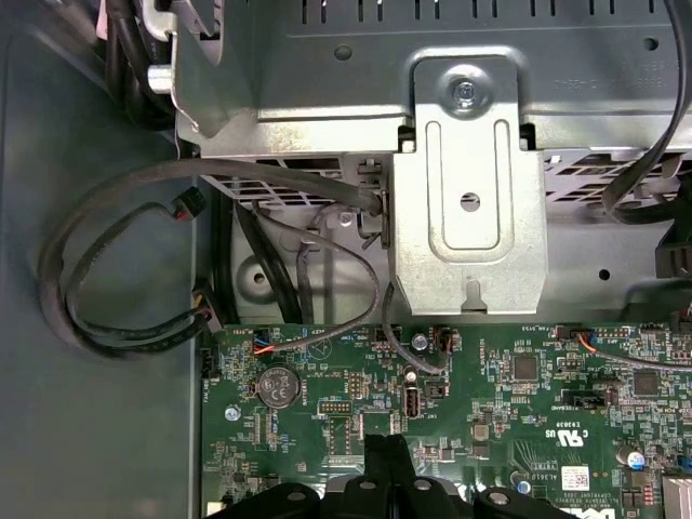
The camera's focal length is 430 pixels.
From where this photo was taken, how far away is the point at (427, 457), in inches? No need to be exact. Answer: Around 8 in
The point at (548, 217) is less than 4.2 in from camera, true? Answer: No
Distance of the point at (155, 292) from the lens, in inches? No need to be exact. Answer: Around 7 in
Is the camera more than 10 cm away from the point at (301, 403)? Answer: Yes
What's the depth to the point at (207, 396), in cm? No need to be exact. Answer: Around 22 cm
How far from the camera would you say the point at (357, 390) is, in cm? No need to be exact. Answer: Around 21 cm
